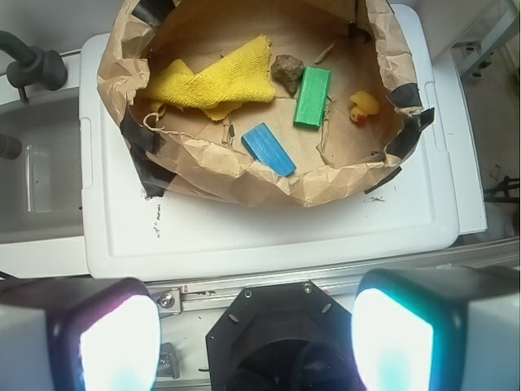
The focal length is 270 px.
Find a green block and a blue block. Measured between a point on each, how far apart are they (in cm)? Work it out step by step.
Green block: pixel (313, 87), depth ≈ 28.1 cm
Blue block: pixel (259, 140), depth ≈ 28.2 cm
Offset in the image plane ≈ 8.1 cm
Depth offset = 28.2 - 28.1 = 0.1 cm
Straight-line distance = √(offset in the image plane² + depth offset²) = √(8.1² + 0.1²) = 8.1 cm
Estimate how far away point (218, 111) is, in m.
0.29
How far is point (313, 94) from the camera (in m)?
0.28
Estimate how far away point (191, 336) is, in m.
0.27
